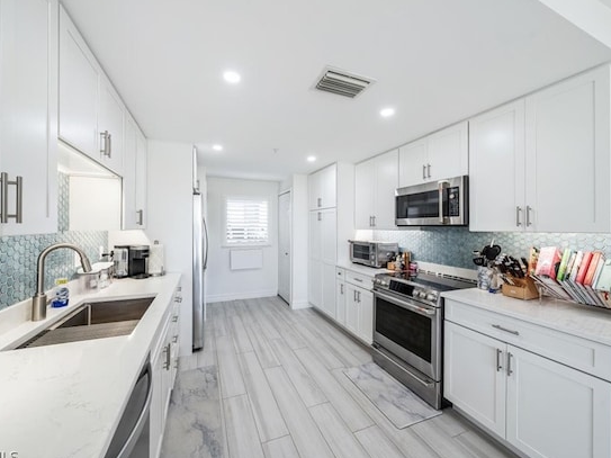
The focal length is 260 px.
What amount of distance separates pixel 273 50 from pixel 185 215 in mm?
2108

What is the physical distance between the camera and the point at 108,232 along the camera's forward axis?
263 centimetres

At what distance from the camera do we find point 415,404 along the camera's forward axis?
7.09 ft

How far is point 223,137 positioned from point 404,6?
2.06 m

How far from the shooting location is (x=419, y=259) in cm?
313

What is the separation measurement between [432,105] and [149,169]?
2806 millimetres

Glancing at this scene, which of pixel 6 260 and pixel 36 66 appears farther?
pixel 6 260

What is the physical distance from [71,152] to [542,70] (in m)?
2.63

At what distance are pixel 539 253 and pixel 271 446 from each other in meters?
2.26

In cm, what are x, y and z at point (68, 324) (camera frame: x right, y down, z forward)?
(-142, 57, 152)

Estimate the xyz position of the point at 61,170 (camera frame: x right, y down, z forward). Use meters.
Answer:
(-1.63, -0.39, 1.69)

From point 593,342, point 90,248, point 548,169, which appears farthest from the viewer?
point 90,248

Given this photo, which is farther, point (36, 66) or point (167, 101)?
point (167, 101)

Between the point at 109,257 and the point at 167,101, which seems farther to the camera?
the point at 109,257

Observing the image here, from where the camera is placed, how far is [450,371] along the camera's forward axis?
2.04m

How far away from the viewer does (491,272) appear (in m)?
2.14

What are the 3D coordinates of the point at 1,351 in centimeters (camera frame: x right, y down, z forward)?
(-126, 51, 105)

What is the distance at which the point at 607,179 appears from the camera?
4.98 feet

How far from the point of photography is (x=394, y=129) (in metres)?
2.54

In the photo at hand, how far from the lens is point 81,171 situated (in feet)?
5.70

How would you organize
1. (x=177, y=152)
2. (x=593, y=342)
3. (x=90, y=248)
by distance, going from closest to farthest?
1. (x=593, y=342)
2. (x=90, y=248)
3. (x=177, y=152)

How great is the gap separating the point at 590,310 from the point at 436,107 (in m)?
1.68

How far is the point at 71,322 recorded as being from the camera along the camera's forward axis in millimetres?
1560
